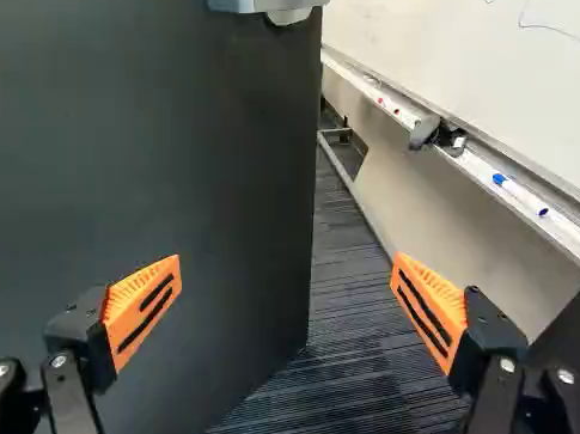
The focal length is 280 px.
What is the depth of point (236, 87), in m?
0.39
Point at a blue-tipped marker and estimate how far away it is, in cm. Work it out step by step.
Pixel: (519, 193)
Edge pixels: (494, 173), (546, 213)
Size in pixels = sqrt((546 - 494)**2 + (213 - 173)**2) = 66 px
Actual size ~ 12.0 cm
Depth = focal length * actual size / size in pixels = 280 * 12.0 / 66 = 50.9 cm
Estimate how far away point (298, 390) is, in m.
0.87
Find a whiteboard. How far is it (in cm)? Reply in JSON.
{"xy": [498, 7], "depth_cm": 56.5}
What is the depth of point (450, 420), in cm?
79.4
